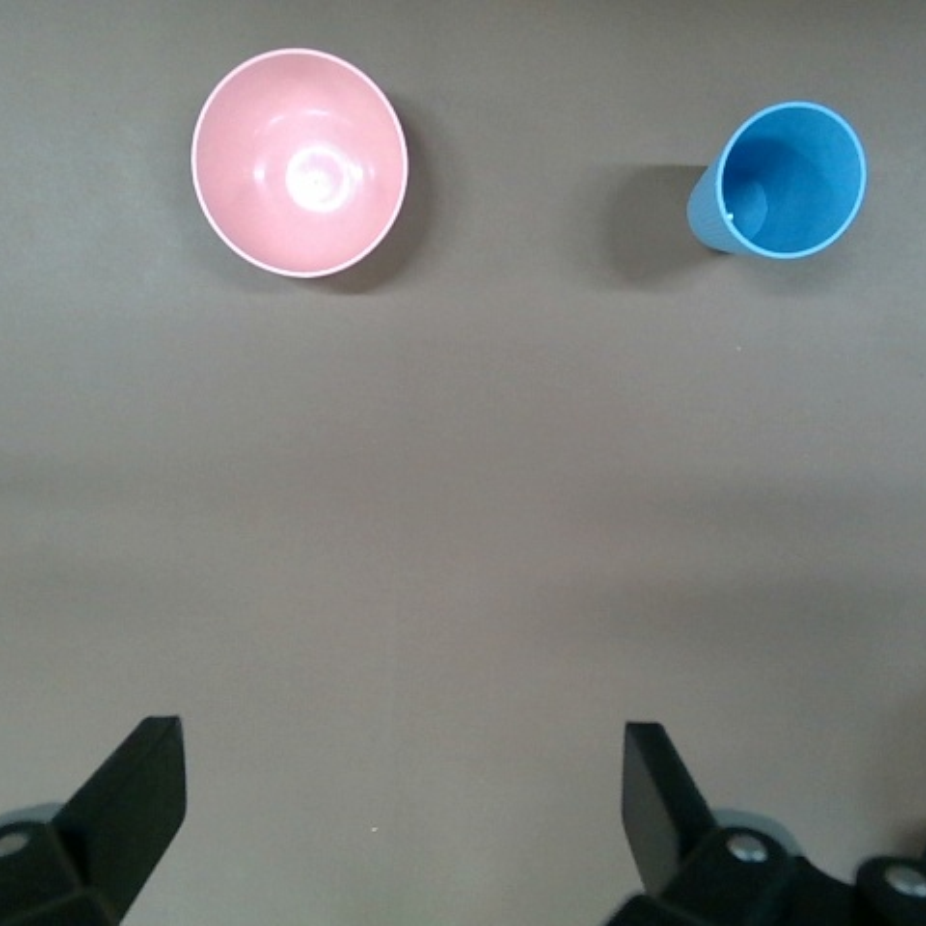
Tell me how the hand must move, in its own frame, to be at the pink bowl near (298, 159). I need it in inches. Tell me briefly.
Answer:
Shift 3.7 in to the left, 8.9 in up and 14.5 in forward.
